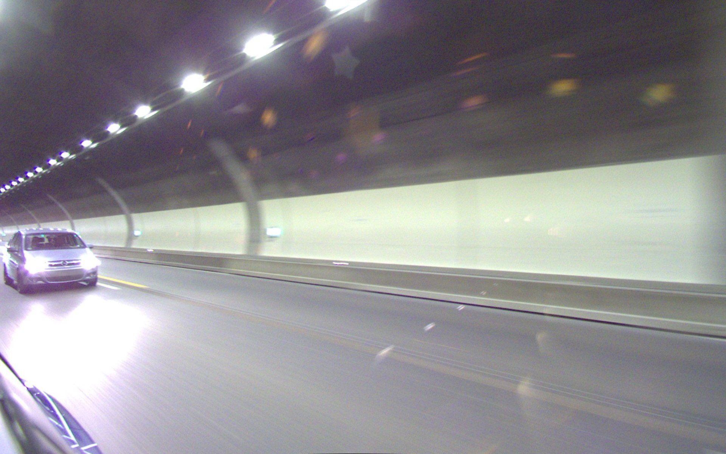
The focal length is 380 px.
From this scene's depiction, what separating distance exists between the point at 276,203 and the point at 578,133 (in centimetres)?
1411

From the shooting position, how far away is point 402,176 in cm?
1434

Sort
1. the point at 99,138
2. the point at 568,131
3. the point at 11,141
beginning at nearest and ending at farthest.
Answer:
the point at 568,131, the point at 99,138, the point at 11,141

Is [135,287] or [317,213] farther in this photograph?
[317,213]

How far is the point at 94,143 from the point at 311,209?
1800 centimetres

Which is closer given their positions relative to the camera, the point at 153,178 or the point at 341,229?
the point at 341,229

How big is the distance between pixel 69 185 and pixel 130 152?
18992 mm

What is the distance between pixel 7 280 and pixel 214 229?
1377cm

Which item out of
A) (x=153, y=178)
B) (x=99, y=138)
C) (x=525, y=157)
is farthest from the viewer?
(x=153, y=178)

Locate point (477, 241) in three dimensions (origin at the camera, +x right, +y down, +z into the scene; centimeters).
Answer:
(404, 53, 1277)

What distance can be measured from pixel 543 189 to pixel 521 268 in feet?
7.95

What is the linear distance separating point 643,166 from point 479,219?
4.61m

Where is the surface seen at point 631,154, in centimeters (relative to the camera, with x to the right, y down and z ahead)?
(704, -178, 970)

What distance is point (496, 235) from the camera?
1235 cm

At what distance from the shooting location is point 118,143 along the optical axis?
2430 cm

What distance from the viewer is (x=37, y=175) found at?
124 ft

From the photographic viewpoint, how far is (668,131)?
29.8 ft

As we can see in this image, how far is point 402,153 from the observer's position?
13.8 meters

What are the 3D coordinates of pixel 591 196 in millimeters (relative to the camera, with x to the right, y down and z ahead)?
(6540, -795, 10517)

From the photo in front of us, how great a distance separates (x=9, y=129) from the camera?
2451 centimetres

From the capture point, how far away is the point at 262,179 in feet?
64.9

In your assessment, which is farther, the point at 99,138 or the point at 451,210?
the point at 99,138

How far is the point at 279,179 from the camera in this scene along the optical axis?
1888 cm
